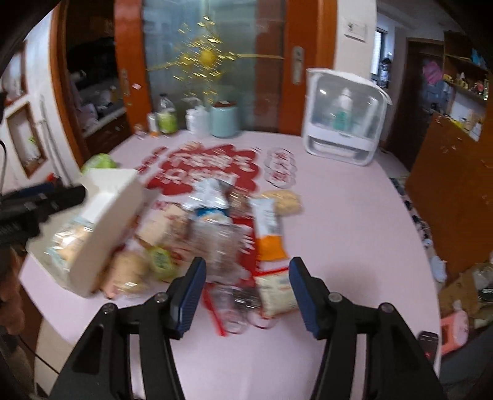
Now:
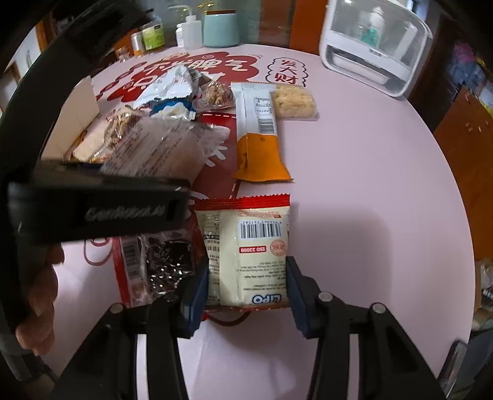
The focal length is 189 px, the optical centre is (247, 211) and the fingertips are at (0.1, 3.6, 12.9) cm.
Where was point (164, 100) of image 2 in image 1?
[208, 208]
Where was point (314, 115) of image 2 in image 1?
[301, 210]
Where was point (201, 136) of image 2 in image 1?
[239, 237]
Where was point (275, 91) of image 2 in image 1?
[275, 201]
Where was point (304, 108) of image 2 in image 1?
[294, 208]
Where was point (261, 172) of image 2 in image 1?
[272, 255]
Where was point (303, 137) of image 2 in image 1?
[294, 228]
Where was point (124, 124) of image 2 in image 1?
[184, 225]
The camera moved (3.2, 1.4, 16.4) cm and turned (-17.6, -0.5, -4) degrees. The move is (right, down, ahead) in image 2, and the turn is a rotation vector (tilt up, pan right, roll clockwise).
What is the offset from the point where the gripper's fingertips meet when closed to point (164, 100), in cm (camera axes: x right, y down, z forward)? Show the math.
Same point in image 1: (208, 208)
Lens distortion: too large to triangulate
Depth ≈ 19.4 cm
Right of the camera ≈ -10.7 cm
Down from the camera ≈ -14.3 cm
From the fingertips = (right, down, depth) - fingertips = (-10.7, -14.3, 19.4) - (0.1, 3.6, 12.9) = (-10.8, -17.9, 6.5) cm
Would the fingertips close on that exact spot? no
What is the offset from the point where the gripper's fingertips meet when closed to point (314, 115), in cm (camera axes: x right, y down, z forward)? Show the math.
Same point in image 1: (301, 210)
Lens distortion: too large to triangulate
Depth ≈ 21.6 cm
Right of the camera ≈ 8.9 cm
Down from the camera ≈ -12.8 cm
From the fingertips = (right, down, depth) - fingertips = (8.9, -12.8, 21.6) - (0.1, 3.6, 12.9) = (8.8, -16.4, 8.7) cm
Would the fingertips close on that exact spot? no
